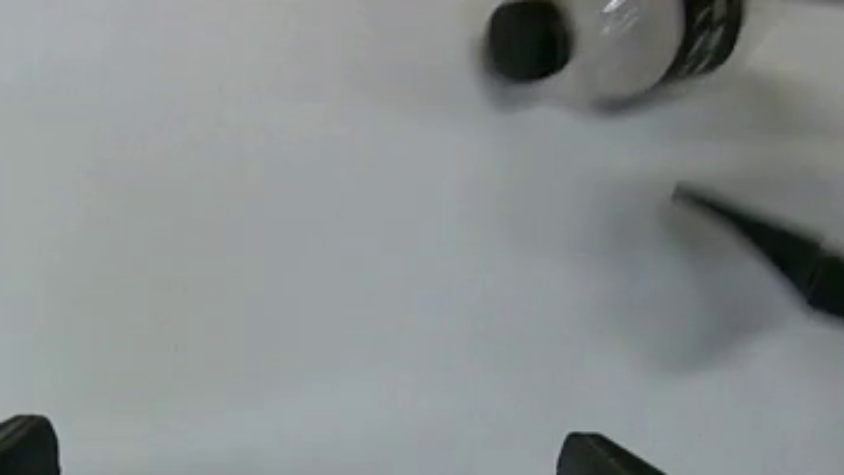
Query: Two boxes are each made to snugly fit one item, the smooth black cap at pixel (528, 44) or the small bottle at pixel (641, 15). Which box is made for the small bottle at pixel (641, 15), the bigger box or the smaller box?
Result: the bigger box
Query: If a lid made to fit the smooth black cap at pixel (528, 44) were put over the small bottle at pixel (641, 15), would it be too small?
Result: yes
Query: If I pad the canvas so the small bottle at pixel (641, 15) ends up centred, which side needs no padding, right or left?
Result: left
